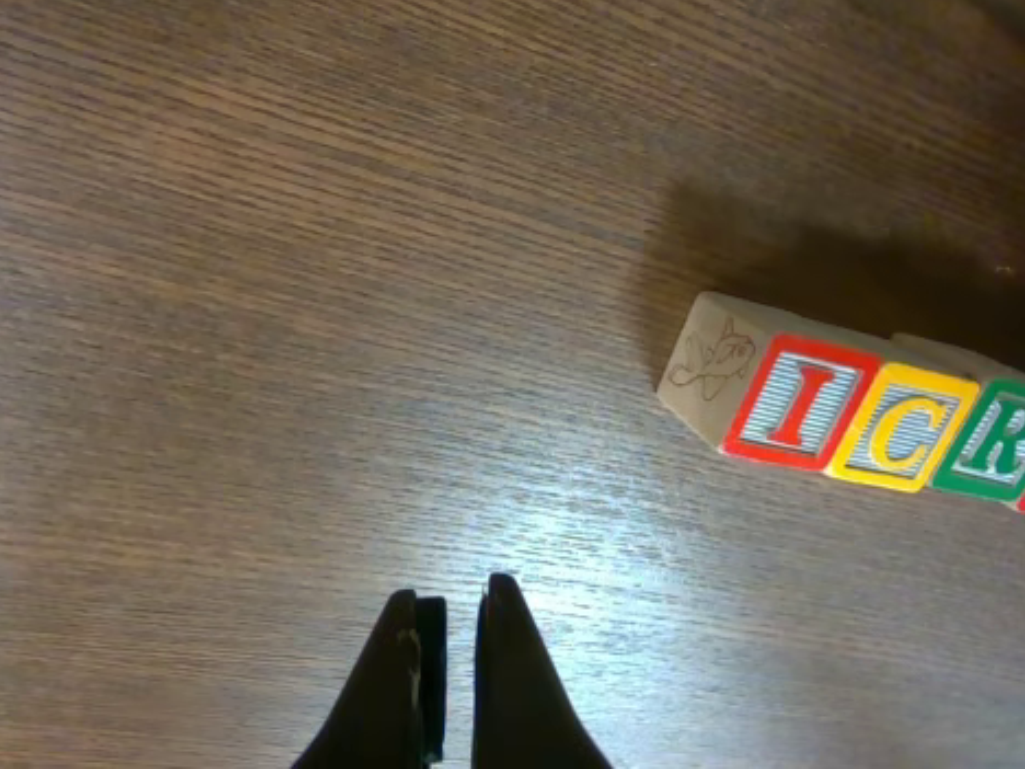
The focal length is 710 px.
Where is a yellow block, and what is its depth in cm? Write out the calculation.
Pixel: (918, 404)
Edges: (873, 484), (934, 373)
Size in pixels = √((934 − 873)² + (484 − 373)²) = 127 px
Physical size ≈ 2.9 cm
Depth = focal length × physical size ÷ size in pixels = 710 × 2.9 ÷ 127 = 16.2 cm
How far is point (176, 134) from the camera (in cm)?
13.9
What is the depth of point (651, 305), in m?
0.173
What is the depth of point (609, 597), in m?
0.209
